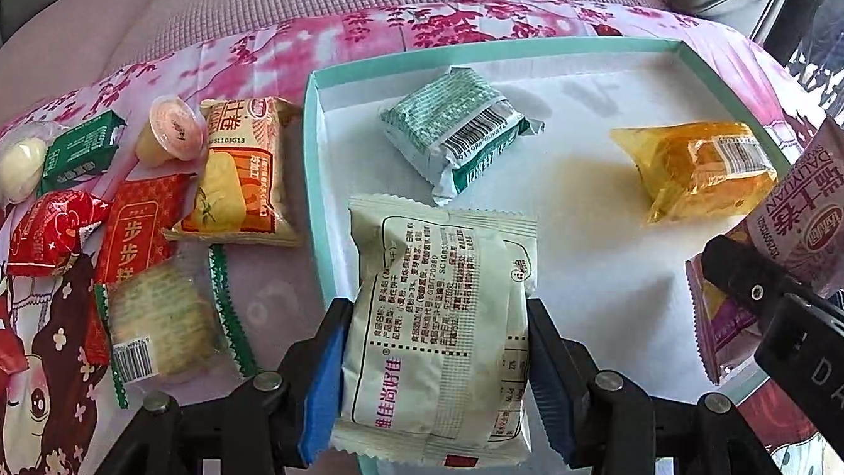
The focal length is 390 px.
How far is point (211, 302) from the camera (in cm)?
14.8
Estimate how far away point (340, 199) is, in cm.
19.2
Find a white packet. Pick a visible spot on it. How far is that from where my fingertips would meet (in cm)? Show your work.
Where the fingertips would meet: pixel (433, 310), depth: about 13.1 cm
White packet: pixel (436, 368), depth: about 9.6 cm
Forward = object depth - fingertip depth = 9.6 - 13.1 = -3.5 cm
Right of the fingertips: about 0.1 cm
Down from the fingertips: about 0.7 cm
Straight-line distance = sqrt(forward^2 + right^2 + down^2) = sqrt((-3.5)^2 + 0.1^2 + 0.7^2) = 3.6 cm
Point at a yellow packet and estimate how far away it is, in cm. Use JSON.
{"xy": [699, 170], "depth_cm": 15.4}
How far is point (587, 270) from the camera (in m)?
0.172
